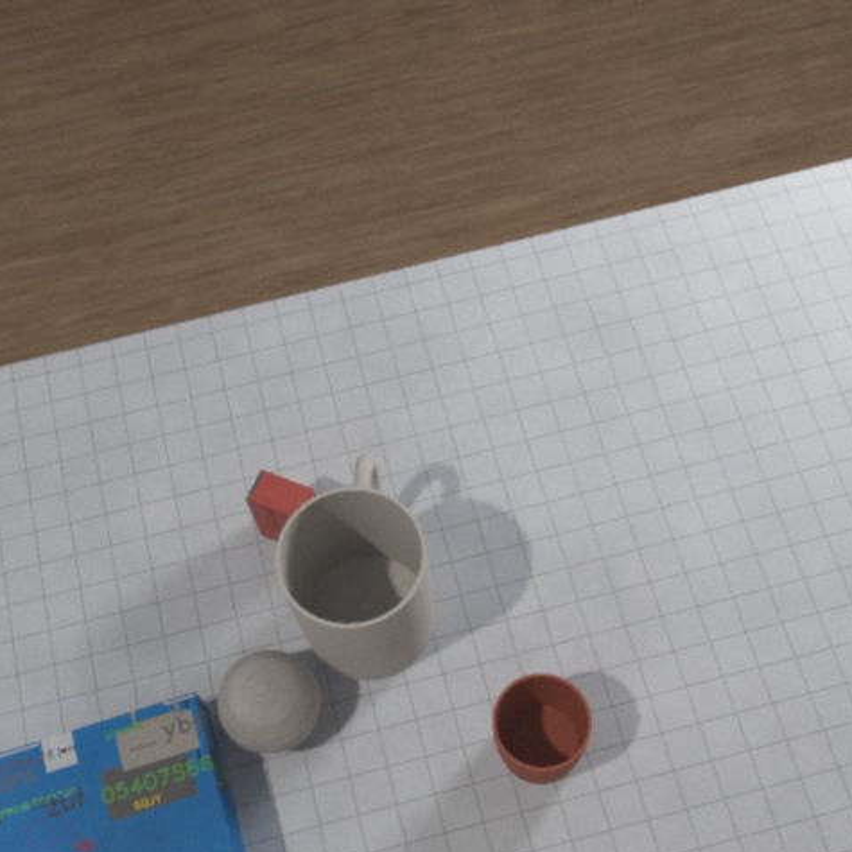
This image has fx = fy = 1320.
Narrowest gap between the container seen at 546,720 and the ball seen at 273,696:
3.8 in
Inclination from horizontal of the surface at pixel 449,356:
0°
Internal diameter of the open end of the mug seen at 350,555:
2.9 in
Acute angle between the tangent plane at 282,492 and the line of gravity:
90°
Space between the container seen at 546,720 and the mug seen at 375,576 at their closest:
2.3 in
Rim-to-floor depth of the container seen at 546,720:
1.8 in
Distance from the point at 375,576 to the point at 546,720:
5.1 in
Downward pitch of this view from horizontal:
63°
